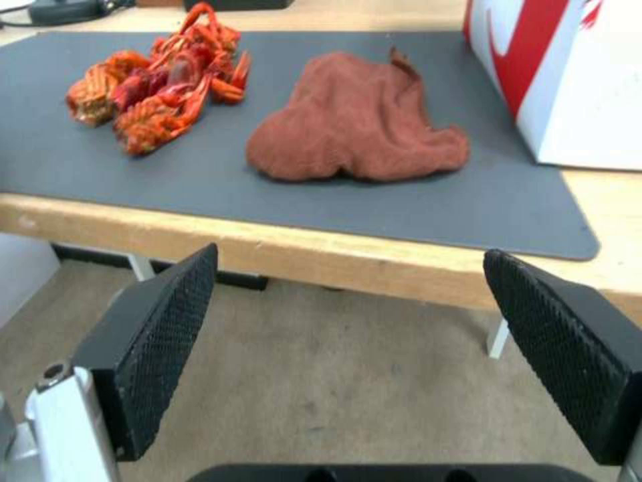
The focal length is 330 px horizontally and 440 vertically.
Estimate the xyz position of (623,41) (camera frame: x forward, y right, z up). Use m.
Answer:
(0.199, 0.183, 0.092)

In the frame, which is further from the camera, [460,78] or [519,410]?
[519,410]

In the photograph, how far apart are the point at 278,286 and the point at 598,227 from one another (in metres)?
1.150

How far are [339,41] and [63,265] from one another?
1.519m

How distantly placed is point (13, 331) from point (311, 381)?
3.716ft

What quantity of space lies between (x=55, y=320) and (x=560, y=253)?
61.61 inches

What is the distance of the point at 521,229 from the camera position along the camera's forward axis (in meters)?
0.197

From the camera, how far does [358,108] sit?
26.3cm

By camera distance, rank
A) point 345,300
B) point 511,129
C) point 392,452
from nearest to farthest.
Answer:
point 511,129, point 392,452, point 345,300

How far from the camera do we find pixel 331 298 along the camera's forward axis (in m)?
1.239

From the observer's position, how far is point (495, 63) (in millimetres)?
305

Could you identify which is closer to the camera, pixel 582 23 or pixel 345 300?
pixel 582 23

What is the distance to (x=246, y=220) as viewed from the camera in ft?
0.705

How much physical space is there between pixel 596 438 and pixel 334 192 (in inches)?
6.91

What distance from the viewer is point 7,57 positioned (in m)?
0.512

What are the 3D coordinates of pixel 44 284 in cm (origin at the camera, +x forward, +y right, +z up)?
(134.8, -116.7, -13.0)

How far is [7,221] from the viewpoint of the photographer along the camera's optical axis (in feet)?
0.821

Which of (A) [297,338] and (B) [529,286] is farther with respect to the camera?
(A) [297,338]

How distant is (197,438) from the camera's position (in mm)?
933

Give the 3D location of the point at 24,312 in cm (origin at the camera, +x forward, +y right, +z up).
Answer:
(126.0, -116.8, -20.2)

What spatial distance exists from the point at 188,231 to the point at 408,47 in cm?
38.2

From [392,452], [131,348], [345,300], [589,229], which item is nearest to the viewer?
[131,348]

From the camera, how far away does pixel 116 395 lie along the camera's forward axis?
0.226 feet
